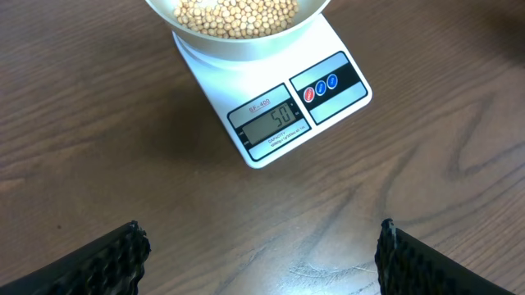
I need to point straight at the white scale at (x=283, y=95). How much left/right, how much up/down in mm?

right by 19 mm; up by 1 mm

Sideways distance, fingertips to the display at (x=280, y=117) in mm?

right by 16 mm

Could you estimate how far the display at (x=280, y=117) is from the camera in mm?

269 mm

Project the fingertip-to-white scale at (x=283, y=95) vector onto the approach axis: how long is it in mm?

197 mm

